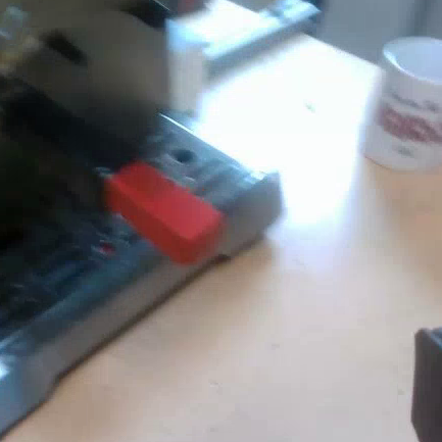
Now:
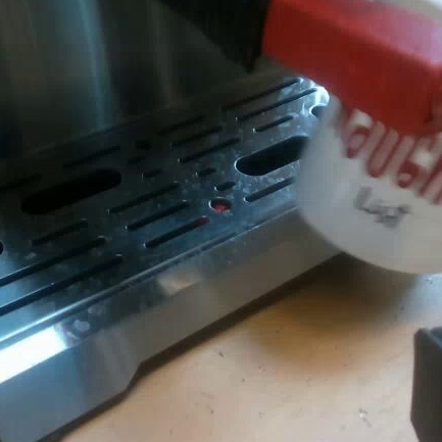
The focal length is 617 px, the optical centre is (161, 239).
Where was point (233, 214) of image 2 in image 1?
[115, 255]
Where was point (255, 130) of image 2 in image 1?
hidden
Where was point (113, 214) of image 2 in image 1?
[25, 264]
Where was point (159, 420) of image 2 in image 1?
[74, 412]
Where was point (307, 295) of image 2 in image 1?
[177, 302]
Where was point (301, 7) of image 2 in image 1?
[120, 191]
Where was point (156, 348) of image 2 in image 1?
[66, 363]
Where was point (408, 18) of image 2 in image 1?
[178, 197]
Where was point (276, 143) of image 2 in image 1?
hidden
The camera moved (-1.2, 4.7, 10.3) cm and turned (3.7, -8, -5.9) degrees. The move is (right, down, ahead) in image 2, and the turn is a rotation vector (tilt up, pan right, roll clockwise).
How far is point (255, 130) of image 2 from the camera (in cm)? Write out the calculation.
Match in image 1: hidden, so can't triangulate
Estimated depth ≈ 35.4 cm
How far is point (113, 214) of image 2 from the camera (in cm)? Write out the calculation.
Match in image 1: (25, 264)
Lens distortion: small
With the camera's turn undone = (25, 264) rotated by (-3.7, 8, 5.9) degrees = (109, 294)
Shift in y = 294 − 214 = 80 px
Pixels from centre = 294 − 239 = 55 px
Depth = (focal length × move down − pixels from centre × move ahead) ÷ shift = (617 × 4.7 − 55 × 10.3) ÷ 80 = (2899.9 − 566.5) ÷ 80 = 2333.4 ÷ 80 = 29.2 cm
